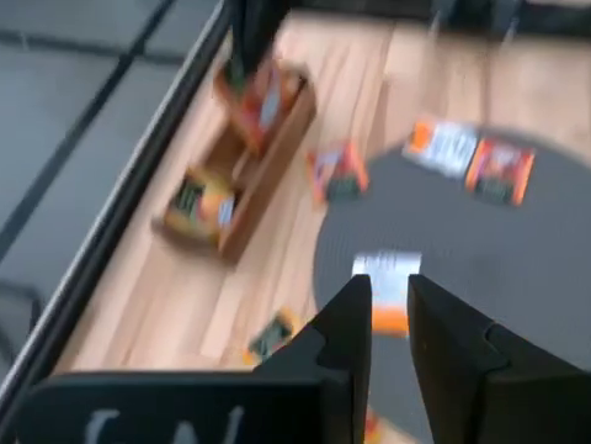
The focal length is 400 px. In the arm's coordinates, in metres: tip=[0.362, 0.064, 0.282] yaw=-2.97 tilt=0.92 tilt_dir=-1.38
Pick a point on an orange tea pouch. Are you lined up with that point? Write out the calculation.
Orange tea pouch: pixel (500, 172)
Where the gripper would land if lowered vertically: (378, 424)
Error right in the image: about 0.152 m
Error up in the image: about 0.261 m
Image right, in the arm's axes = (cos(yaw), sin(yaw)) = (cos(-2.97), sin(-2.97)) = (-0.985, -0.171)
Image up, in the arm's axes = (-sin(yaw), cos(yaw)) = (0.171, -0.985)
Move = error right * image right + error up * image up = 0.152 * (-0.985, -0.171) + 0.261 * (0.171, -0.985) = (-0.105, -0.283) m
Target = tip + move = (0.362, 0.064) + (-0.105, -0.283) = (0.257, -0.219) m
Length of the move = sqrt((-0.105)^2 + (-0.283)^2) = 0.302 m
Lined up (within 0.02 m)? 0.302 >= 0.02, so no
